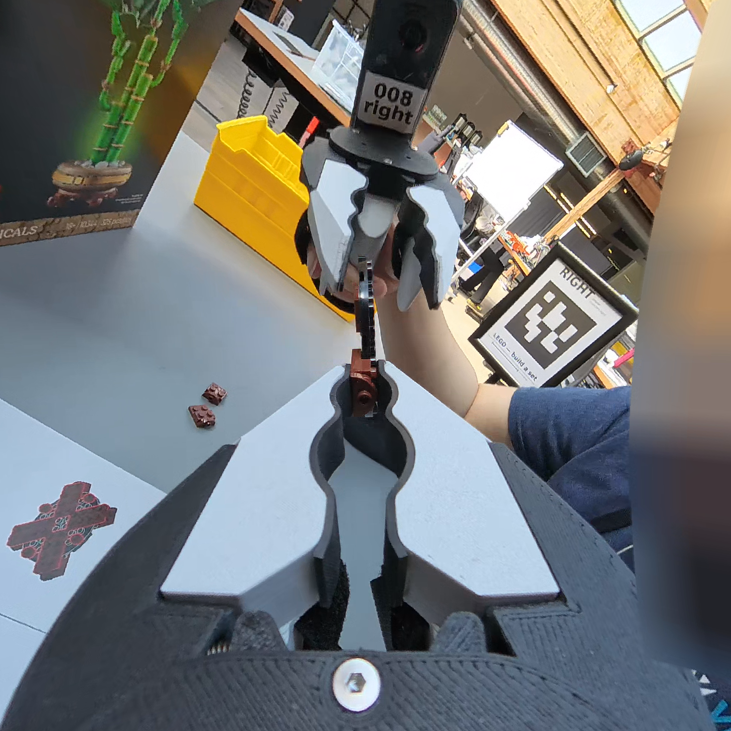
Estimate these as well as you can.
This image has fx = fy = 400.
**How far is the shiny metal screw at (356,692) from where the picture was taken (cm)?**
About 4.9 cm

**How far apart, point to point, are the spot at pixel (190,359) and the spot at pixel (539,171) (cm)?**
About 401.5 cm

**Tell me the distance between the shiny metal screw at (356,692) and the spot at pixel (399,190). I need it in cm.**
About 26.6 cm

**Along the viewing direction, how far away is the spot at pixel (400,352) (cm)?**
About 43.9 cm

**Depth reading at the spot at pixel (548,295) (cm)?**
About 96.9 cm

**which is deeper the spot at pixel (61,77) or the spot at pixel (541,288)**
The spot at pixel (541,288)

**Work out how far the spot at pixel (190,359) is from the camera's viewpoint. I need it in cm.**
About 36.7 cm

